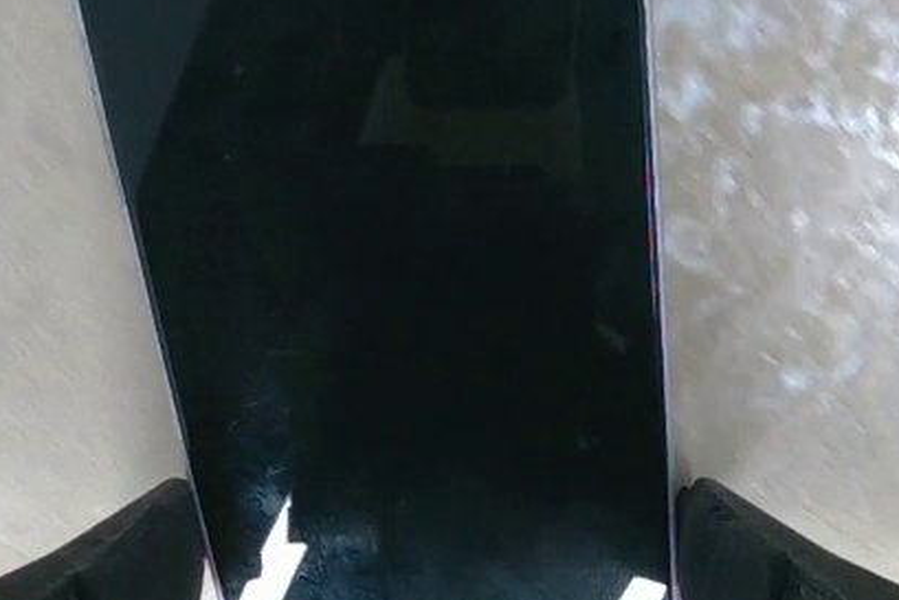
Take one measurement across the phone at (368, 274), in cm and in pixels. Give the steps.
Actual size ~ 7.0 cm
Edges: (151, 286), (654, 259)
Size in pixels = sqrt((654 - 151)**2 + (286 - 259)**2) = 504 px
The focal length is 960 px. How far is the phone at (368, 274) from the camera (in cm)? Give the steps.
Distance = focal length * actual size / size in pixels = 960 * 7.0 / 504 = 13.3 cm
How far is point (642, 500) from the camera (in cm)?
14.5
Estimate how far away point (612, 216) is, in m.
0.130
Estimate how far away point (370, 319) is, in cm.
13.4
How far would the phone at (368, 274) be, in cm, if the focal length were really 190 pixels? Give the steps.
Distance = focal length * actual size / size in pixels = 190 * 7.0 / 504 = 2.6 cm
